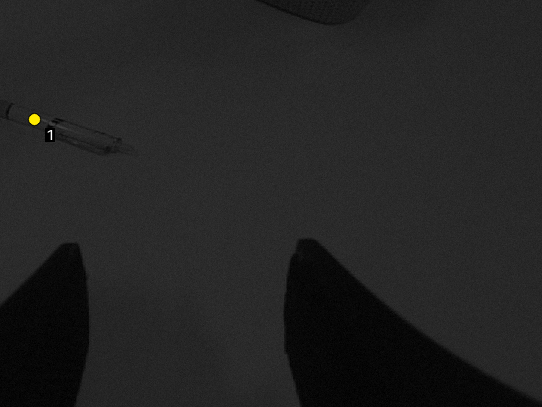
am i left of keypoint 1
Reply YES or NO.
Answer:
NO
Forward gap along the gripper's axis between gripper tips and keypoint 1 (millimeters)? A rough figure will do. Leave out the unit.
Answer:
278
